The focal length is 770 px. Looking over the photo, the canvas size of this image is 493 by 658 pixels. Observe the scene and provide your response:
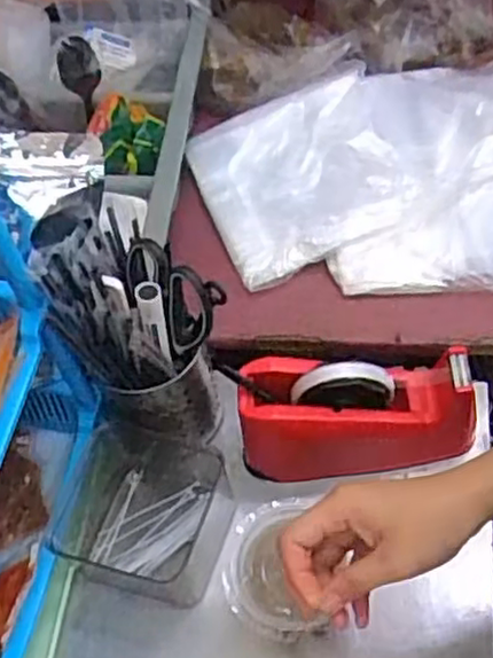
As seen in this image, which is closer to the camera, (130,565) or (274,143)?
(130,565)

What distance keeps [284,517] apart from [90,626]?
0.643ft

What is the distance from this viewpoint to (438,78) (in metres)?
0.895

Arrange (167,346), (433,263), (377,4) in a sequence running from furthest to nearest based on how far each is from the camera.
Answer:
1. (377,4)
2. (433,263)
3. (167,346)

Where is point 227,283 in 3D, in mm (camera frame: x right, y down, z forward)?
(-17, -43, 765)

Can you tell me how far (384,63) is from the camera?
0.914 m

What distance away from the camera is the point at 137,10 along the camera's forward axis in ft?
2.924

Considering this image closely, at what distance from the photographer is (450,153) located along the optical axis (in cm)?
79.6

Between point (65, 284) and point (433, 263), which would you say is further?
point (433, 263)

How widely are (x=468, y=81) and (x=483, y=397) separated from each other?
1.264ft

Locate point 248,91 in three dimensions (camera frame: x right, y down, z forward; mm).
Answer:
(4, -266, 895)

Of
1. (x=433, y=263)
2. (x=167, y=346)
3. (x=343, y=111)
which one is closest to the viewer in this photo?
(x=167, y=346)

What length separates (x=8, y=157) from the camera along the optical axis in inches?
22.96

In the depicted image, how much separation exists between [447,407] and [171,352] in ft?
0.761

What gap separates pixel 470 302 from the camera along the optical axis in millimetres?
738

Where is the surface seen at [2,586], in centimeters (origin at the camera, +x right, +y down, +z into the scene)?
(-19.0, 20.3, 62.3)

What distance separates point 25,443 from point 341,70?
1.722ft

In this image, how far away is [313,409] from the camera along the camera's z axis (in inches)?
24.49

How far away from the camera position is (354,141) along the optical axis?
0.818 metres

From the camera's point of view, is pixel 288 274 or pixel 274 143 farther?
pixel 274 143

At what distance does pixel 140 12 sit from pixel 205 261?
31.8 centimetres

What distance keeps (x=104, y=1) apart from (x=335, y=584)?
71.1 centimetres

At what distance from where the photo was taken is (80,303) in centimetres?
53.9
